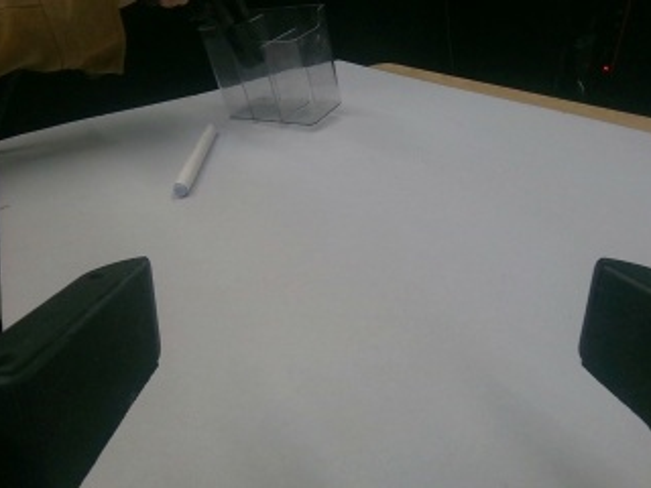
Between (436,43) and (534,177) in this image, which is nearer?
(534,177)

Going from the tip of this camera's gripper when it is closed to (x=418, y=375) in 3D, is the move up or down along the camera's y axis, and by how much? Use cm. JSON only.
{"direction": "down", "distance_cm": 5.2}

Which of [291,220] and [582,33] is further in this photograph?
[582,33]

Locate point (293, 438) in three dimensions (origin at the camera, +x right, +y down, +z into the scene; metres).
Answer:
(-0.013, 0.077, 0.175)

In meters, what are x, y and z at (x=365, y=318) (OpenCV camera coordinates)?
(0.020, 0.038, 0.229)

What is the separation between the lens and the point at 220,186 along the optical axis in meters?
0.375

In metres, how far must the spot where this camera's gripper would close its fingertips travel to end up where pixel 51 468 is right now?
0.074

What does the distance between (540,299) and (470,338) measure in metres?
0.049

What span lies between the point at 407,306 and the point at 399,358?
0.037m

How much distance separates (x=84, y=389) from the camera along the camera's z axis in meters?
0.065

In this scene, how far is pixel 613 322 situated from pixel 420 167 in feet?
1.001

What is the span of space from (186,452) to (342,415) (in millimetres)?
64

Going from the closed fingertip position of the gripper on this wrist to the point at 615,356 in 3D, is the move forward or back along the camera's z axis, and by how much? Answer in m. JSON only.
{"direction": "back", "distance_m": 0.027}

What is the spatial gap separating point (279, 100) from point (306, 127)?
0.040 meters

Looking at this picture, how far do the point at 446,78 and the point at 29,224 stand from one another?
0.591 metres

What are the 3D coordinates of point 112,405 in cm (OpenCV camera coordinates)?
(-3.5, 2.7, 7.3)

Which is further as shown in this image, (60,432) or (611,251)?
(611,251)

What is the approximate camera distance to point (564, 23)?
1496 millimetres

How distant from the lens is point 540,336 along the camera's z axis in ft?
0.693

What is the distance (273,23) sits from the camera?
1.501 feet

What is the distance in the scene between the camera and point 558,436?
0.168m

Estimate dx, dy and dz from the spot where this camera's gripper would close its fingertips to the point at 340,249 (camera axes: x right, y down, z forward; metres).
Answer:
(0.002, -0.003, 0.172)

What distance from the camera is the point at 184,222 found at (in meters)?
0.325

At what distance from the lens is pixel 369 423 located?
0.178 metres

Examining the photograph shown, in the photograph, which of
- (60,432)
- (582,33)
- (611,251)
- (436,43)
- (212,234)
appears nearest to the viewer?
(60,432)

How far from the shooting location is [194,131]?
0.497 m

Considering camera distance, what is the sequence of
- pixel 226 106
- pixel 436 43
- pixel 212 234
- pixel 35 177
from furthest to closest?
1. pixel 436 43
2. pixel 226 106
3. pixel 35 177
4. pixel 212 234
